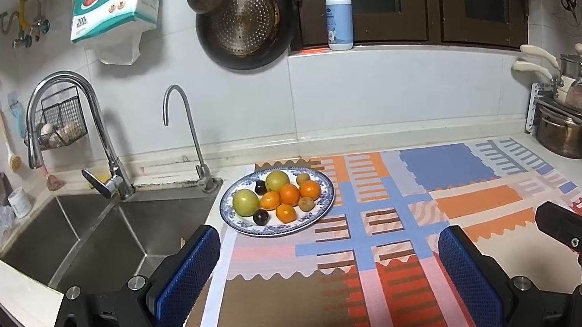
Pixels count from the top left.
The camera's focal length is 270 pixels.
Depth to the green fruit at <246, 202>, please. Measure in metres.
=> 0.44 meters
Measured side to side, is the green fruit at <246, 202> larger than 0.02 meters? Answer yes or no.
=> Yes
I'd like to know the distance between the steel pot at <556, 126> and the plate at <244, 225>. Measure in metres.
=> 0.78 meters
